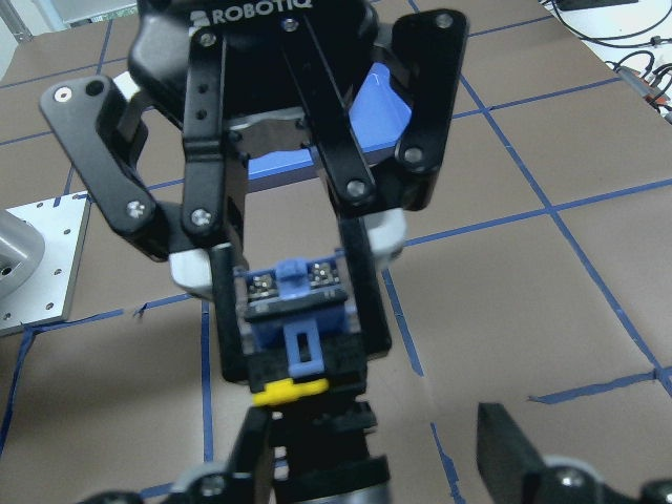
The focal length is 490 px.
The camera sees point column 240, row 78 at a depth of 0.15 metres.
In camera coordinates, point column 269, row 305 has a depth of 0.12 metres.
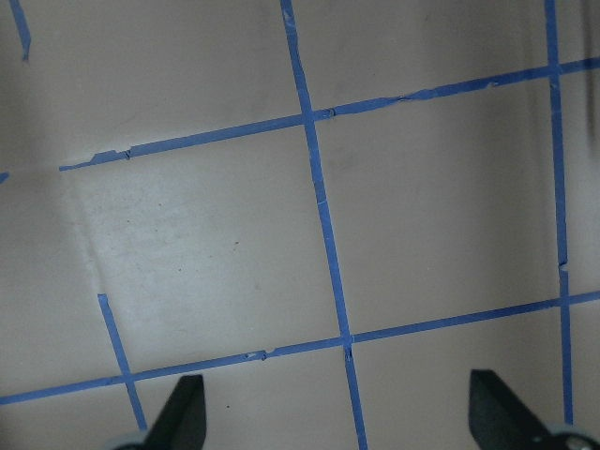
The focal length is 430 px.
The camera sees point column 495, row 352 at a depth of 0.48 metres.
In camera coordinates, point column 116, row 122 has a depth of 0.42 metres.
